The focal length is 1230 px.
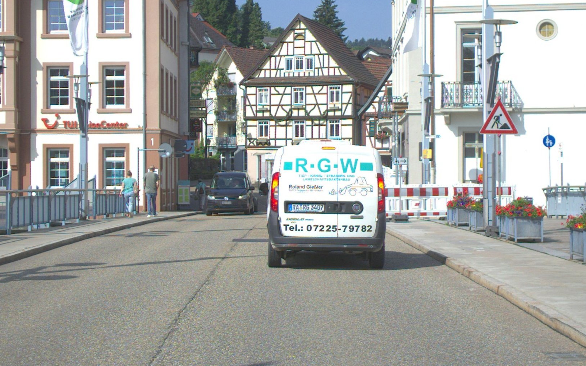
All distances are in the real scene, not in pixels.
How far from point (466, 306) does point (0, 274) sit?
24.2ft

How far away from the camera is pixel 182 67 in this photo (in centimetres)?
5828

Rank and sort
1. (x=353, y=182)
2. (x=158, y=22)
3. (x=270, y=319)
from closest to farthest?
(x=270, y=319), (x=353, y=182), (x=158, y=22)

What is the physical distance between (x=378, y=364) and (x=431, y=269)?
926 centimetres

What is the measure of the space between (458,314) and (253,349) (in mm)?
3388

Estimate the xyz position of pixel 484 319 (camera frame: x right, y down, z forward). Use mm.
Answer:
(1902, 1349, 12258)

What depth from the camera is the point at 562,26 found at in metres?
42.3

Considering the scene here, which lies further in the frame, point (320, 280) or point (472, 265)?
point (472, 265)

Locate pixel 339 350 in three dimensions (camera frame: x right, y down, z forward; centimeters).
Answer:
(38, 138, 1018)

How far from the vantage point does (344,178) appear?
17784 millimetres

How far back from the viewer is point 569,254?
20.0 meters

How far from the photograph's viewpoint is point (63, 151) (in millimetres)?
53453

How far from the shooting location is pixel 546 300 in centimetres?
1321

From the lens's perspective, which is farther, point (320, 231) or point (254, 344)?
point (320, 231)

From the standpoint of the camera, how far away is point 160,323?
469 inches

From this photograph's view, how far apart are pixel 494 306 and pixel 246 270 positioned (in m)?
5.32

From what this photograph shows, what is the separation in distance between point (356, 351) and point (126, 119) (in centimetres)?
4378

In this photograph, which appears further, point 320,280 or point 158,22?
point 158,22

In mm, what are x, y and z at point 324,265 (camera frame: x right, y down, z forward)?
(497, 1272, 19194)

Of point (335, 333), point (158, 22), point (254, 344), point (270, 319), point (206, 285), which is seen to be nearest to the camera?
point (254, 344)

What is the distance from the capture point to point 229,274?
56.9 feet

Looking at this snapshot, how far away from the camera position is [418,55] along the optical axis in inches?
1783

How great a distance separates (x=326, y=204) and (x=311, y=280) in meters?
1.70
